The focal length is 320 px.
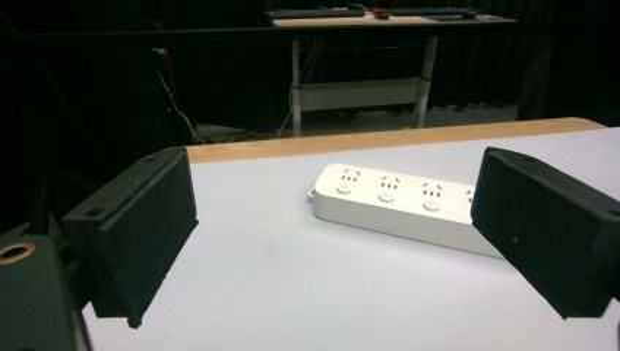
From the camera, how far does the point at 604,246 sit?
61 mm

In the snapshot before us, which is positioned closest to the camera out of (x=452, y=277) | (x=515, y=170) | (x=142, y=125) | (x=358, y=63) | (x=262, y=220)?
(x=515, y=170)

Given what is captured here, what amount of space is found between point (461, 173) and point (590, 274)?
373 mm

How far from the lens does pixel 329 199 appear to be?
0.314 meters

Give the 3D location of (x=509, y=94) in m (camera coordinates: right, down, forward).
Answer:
(1.733, -0.695, 2.708)

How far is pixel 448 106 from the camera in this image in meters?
2.698

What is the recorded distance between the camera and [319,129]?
2132 mm

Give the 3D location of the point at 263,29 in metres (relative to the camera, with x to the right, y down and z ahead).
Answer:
(-0.156, -0.507, 1.103)

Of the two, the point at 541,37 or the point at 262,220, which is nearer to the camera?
the point at 262,220

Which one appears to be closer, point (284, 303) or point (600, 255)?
point (600, 255)

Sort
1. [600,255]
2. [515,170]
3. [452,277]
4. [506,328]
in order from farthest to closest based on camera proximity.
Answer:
[452,277], [506,328], [515,170], [600,255]

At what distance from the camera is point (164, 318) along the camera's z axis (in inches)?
9.02

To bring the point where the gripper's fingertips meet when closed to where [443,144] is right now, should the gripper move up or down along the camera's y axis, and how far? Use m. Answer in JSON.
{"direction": "up", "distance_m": 0.054}

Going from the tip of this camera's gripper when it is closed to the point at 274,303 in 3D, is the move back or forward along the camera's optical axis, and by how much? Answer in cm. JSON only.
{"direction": "forward", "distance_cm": 12.9}

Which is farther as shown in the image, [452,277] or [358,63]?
[358,63]

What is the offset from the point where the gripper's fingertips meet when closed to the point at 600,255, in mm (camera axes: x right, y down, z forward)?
(47, 9, -51)

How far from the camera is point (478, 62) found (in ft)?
8.276

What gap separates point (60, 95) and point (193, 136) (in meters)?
0.784

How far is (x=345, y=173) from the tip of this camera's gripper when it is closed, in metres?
0.238

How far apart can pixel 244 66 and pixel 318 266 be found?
177.6 cm

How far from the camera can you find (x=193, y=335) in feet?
0.716

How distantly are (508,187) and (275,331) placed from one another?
0.189 meters

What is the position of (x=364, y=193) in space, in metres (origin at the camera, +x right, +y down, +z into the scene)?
(0.056, 0.019, 0.315)

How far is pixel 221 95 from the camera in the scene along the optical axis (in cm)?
197.3

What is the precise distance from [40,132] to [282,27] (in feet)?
3.005

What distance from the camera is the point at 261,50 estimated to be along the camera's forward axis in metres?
1.792

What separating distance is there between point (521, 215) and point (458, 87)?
2.883 m
